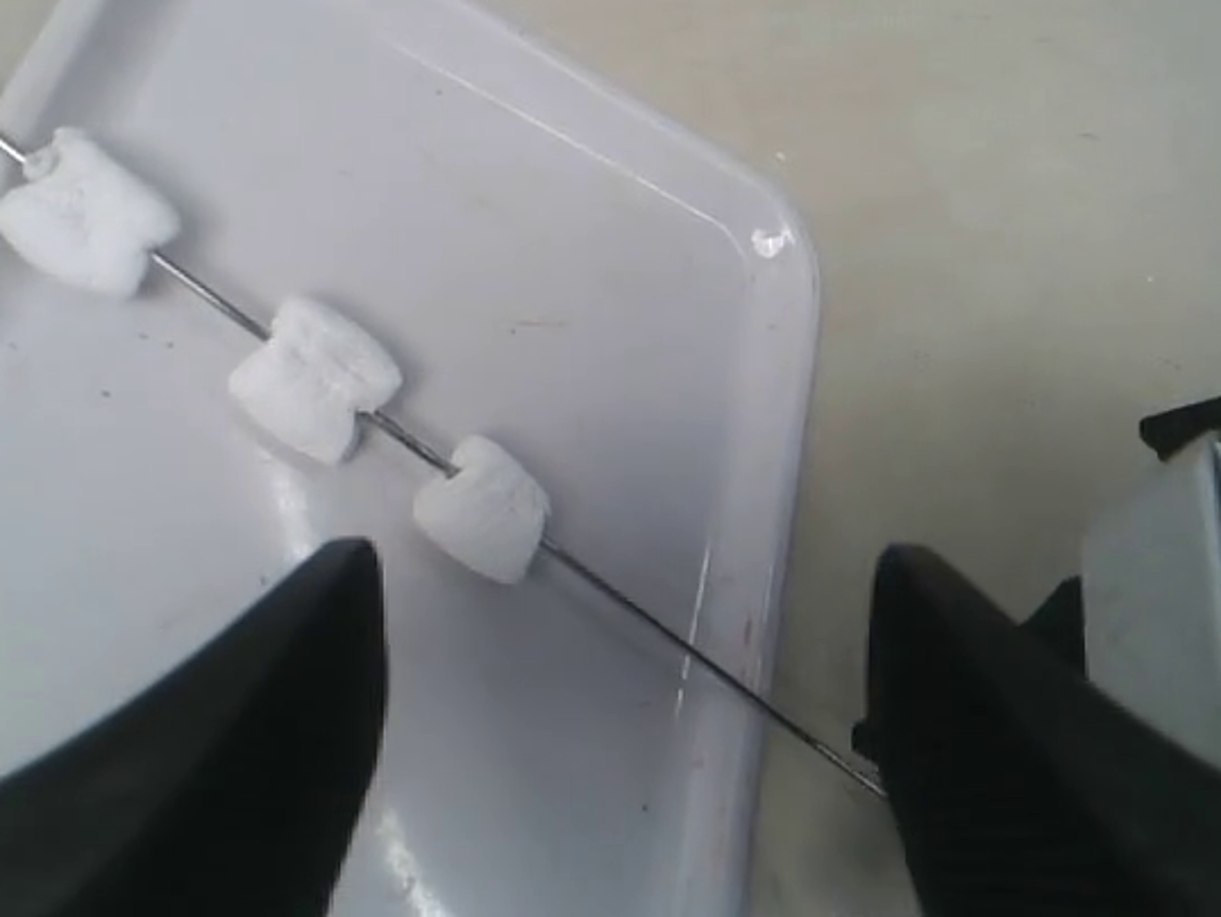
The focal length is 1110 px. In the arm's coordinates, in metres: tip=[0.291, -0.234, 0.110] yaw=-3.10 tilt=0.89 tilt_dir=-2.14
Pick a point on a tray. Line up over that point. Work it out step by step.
Tray: at (772, 348)
Going straight down, the gripper lands at: (269, 656)
Offset right in the picture ≈ 0.124 m
Offset up in the picture ≈ 0.081 m
Picture right, in the arm's axes = (cos(yaw), sin(yaw)) = (cos(-3.10), sin(-3.10)) = (-0.999, -0.042)
Picture up, in the arm's axes = (-sin(yaw), cos(yaw)) = (0.042, -0.999)
Move = offset right × picture right + offset up × picture up = 0.124 × (-0.999, -0.042) + 0.081 × (0.042, -0.999) = (-0.120, -0.086) m
Target = tip + move = (0.291, -0.234) + (-0.120, -0.086) = (0.171, -0.320) m
Length of the move = √((-0.120)² + (-0.086)²) = 0.148 m
Lined up before the move (within 0.02 m)? 0.148 ≥ 0.02, so no
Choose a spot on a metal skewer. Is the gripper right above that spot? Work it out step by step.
Metal skewer: at (679, 641)
Going straight down, the gripper lands at: (269, 656)
Offset right in the picture ≈ 0.091 m
Offset up in the picture ≈ 0.005 m
Picture right, in the arm's axes = (cos(yaw), sin(yaw)) = (cos(-3.10), sin(-3.10)) = (-0.999, -0.042)
Picture up, in the arm's axes = (-sin(yaw), cos(yaw)) = (0.042, -0.999)
Move = offset right × picture right + offset up × picture up = 0.091 × (-0.999, -0.042) + 0.005 × (0.042, -0.999) = (-0.091, -0.009) m
Target = tip + move = (0.291, -0.234) + (-0.091, -0.009) = (0.200, -0.243) m
Length of the move = √((-0.091)² + (-0.009)²) = 0.091 m
Lined up (within 0.02 m)? 0.091 ≥ 0.02, so no
